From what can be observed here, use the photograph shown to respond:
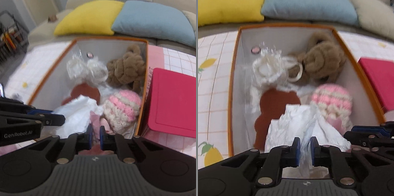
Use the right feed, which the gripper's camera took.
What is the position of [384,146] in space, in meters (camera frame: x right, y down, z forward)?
(0.078, 0.042, 0.100)

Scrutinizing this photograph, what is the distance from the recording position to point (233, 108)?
168mm

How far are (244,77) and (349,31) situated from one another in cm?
49.5

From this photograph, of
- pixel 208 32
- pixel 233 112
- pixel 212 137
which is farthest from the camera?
pixel 208 32

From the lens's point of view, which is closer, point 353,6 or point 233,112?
point 233,112

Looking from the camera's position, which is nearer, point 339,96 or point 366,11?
point 339,96

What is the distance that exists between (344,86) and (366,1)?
2.041ft

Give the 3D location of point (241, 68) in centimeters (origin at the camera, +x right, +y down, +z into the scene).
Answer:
(-11.0, -6.1, 26.4)

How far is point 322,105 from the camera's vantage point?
0.240 m

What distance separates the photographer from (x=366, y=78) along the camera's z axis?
0.694ft

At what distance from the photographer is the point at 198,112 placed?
255 millimetres

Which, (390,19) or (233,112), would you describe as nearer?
(233,112)

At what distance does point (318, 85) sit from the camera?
312mm

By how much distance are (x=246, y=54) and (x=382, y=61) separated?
303mm

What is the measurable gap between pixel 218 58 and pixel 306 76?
0.847 ft

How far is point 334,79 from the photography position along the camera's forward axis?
0.285 metres

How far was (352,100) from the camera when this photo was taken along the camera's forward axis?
24.3 cm

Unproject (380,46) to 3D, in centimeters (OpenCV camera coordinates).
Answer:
(36.2, -23.0, 49.7)

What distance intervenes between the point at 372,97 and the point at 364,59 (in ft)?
0.267

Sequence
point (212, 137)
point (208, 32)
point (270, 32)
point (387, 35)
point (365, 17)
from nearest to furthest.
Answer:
point (212, 137) < point (270, 32) < point (208, 32) < point (365, 17) < point (387, 35)

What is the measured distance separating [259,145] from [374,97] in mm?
193

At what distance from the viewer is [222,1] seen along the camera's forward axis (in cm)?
38.3

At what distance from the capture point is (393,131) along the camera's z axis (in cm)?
12.7
